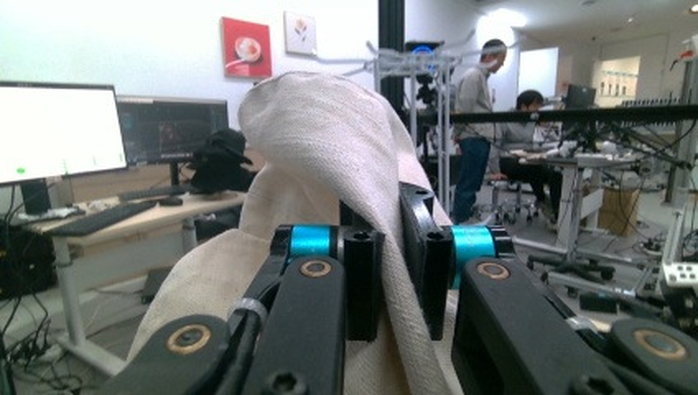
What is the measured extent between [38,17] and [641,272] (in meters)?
4.202

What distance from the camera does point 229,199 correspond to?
1.685 m

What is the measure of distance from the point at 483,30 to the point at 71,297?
6.239 metres

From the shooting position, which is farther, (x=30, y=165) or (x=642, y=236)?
(x=642, y=236)

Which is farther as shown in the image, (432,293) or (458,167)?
(458,167)

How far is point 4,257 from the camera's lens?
2028mm

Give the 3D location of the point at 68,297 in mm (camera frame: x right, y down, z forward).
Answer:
(-1181, 419, 1489)

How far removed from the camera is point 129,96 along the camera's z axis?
5.471ft

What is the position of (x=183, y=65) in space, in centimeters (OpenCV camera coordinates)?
(-136.4, -109.0, 292.2)

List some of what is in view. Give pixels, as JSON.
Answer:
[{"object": "cloth", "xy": [330, 157]}]

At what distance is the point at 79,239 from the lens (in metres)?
1.157

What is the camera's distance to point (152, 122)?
68.34 inches

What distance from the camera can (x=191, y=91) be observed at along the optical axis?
2.993m

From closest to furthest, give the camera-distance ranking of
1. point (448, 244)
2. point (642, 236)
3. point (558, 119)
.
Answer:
point (448, 244) → point (558, 119) → point (642, 236)

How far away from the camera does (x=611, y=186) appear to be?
3.163 m

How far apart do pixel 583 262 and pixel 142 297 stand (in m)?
2.922

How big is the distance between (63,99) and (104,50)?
1.451 metres

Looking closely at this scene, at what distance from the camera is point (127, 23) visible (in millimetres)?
2591
